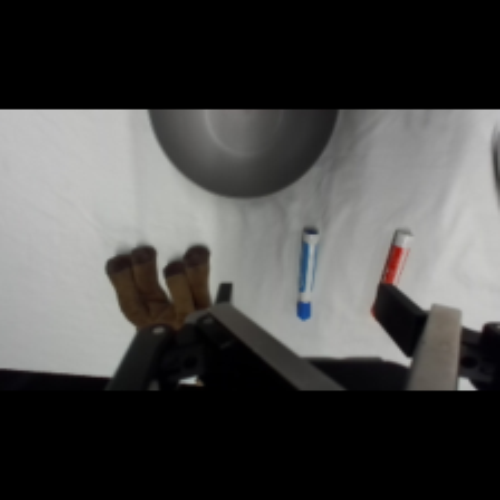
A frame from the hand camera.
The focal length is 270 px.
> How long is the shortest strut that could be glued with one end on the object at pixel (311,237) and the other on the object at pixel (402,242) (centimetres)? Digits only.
8.7
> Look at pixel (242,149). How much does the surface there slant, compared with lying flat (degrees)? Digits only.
6
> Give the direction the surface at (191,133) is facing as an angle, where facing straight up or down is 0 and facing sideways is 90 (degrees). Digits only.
50
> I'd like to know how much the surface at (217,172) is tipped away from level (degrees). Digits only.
59
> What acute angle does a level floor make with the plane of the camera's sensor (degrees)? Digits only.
19
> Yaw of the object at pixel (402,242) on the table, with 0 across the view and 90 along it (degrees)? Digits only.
84
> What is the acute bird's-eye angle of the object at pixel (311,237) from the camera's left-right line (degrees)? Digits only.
90
